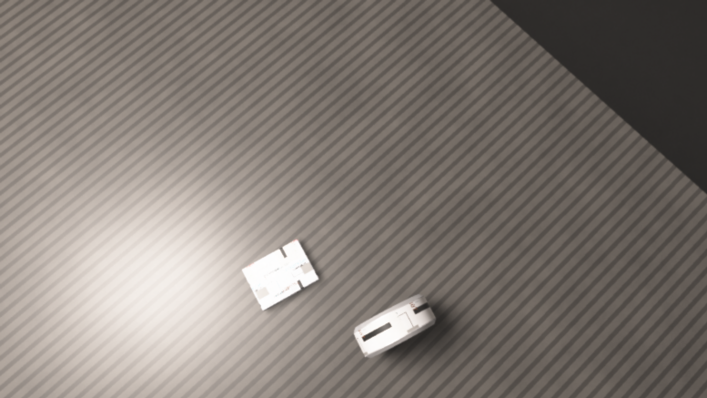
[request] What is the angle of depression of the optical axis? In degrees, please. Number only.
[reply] 75
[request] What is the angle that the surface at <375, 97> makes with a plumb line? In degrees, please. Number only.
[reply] 90
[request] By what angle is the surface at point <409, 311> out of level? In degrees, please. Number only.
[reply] 25
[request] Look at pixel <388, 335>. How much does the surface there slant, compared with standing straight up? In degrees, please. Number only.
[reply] 75
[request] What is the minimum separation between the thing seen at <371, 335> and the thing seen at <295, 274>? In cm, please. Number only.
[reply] 7.4
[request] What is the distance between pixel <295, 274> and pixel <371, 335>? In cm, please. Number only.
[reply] 13.1
